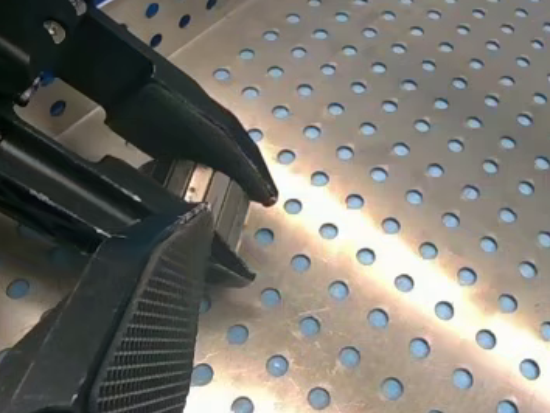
Taking 40cm as the threshold, is the point at (546, 277) beyond it from the camera?
A. No
B. Yes
=> A.
How far from the camera would you say the point at (395, 76) is?
A. 25cm
B. 15cm
=> A.
Give the depth of the point at (395, 215) relative to the camera.
A. 22cm
B. 16cm
=> A.
Compute the depth of the point at (5, 281) in camera coordinates.
A. 13cm
B. 5cm
C. 8cm
D. 20cm
=> D.
